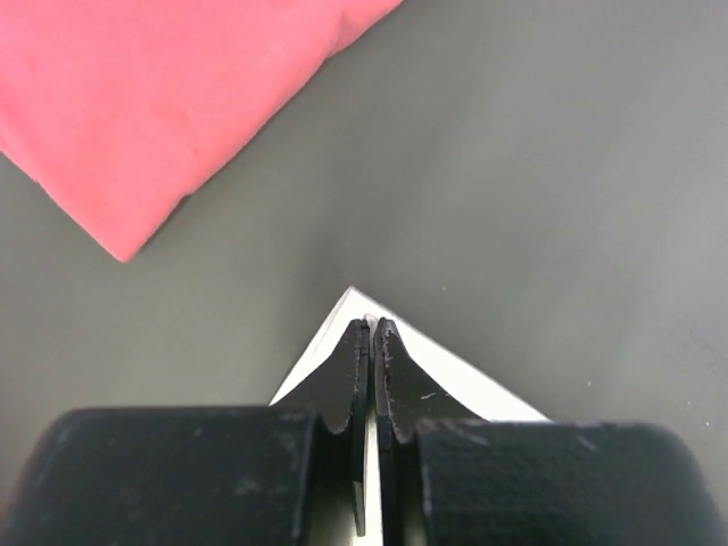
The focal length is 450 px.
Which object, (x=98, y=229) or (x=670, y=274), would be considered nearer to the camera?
(x=98, y=229)

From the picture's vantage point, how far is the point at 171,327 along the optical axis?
0.633 feet

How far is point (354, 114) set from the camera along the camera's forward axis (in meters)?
0.195

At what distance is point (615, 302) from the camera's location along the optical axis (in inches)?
8.19

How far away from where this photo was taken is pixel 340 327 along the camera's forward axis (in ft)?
0.650

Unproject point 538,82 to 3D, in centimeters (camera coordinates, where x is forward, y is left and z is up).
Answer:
(20.1, -7.7, 8.7)

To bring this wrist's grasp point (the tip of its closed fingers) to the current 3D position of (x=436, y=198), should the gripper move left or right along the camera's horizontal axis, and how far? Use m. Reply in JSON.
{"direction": "right", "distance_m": 0.029}

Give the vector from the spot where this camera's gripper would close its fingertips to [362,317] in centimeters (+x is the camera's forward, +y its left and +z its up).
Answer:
(5.0, 0.4, -0.1)

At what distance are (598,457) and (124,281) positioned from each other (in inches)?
7.90

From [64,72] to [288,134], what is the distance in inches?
3.29

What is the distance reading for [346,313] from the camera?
198 millimetres

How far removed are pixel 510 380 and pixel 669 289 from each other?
0.290 ft

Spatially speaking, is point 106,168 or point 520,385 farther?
point 520,385

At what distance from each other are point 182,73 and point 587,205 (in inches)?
7.08

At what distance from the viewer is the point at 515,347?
8.07 inches

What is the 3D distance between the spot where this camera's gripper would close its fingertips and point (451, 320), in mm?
64

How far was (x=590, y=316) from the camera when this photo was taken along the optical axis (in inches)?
8.16

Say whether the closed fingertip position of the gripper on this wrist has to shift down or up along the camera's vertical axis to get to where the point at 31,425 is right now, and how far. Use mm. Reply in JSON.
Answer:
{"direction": "down", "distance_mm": 47}

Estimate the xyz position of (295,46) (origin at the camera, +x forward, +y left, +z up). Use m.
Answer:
(0.163, 0.028, 0.084)

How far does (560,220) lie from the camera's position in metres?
0.204

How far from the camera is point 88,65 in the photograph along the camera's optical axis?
0.526ft

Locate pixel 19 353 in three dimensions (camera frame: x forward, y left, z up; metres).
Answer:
(0.188, 0.150, -0.034)

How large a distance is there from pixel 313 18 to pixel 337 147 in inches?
2.01

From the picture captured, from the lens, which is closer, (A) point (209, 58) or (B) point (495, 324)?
(A) point (209, 58)

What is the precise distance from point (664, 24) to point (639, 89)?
0.104 feet
